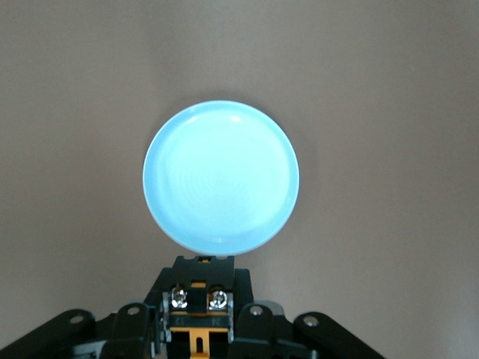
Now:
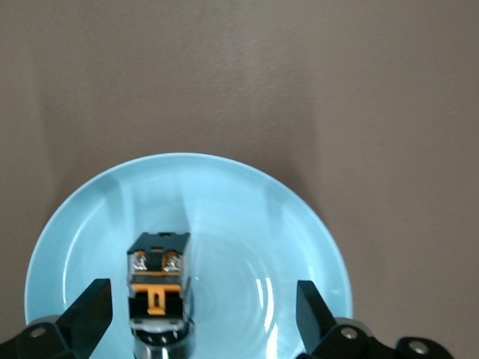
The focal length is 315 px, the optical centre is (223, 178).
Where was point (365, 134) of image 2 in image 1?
[303, 91]
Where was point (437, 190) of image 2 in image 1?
[341, 117]
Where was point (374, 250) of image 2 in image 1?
[312, 149]
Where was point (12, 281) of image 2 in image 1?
[128, 175]
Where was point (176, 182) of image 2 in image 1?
[212, 118]
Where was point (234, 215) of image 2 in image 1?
[241, 134]
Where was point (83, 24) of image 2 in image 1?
[163, 42]
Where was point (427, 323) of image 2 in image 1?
[341, 187]
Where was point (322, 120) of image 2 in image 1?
[282, 84]
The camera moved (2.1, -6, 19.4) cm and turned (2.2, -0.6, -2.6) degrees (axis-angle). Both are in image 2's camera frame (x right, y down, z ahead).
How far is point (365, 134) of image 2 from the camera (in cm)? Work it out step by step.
Match in image 1: (303, 91)
Lens distortion: small
Corrected for the turn = (303, 91) rotated by (-2.2, 0.6, 2.6) degrees = (309, 107)
Shift in x = 309 - 365 = -56 px
Pixels from centre = 309 - 223 = 86 px
Depth = (focal length * move right - pixels from centre * move ahead) / shift = (315 * 2.1 - 86 * 19.4) / (-56) = (661.5 - 1668.4) / (-56) = -1006.9 / (-56) = 18.0 cm
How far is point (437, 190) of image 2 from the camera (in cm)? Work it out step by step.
Match in image 1: (341, 117)
Lens distortion: small
Corrected for the turn = (341, 117) rotated by (-2.2, 0.6, 2.6) degrees = (346, 135)
Shift in x = 346 - 437 = -91 px
Pixels from centre = 346 - 223 = 123 px
Depth = (focal length * move right - pixels from centre * move ahead) / shift = (315 * 2.1 - 123 * 19.4) / (-91) = (661.5 - 2386.2) / (-91) = -1724.7 / (-91) = 19.0 cm
